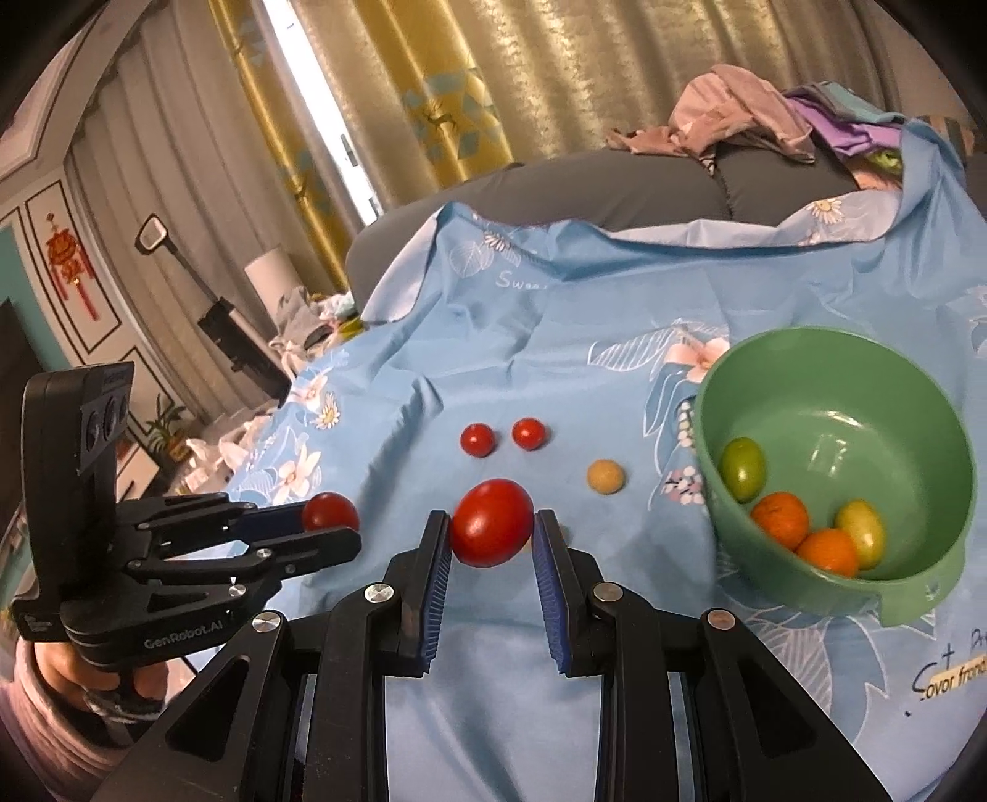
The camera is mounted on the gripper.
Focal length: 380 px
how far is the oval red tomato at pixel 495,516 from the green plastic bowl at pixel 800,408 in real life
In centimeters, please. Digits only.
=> 27.3
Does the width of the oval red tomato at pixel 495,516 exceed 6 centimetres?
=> No
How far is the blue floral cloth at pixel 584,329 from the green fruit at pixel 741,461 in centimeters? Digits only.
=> 27.5
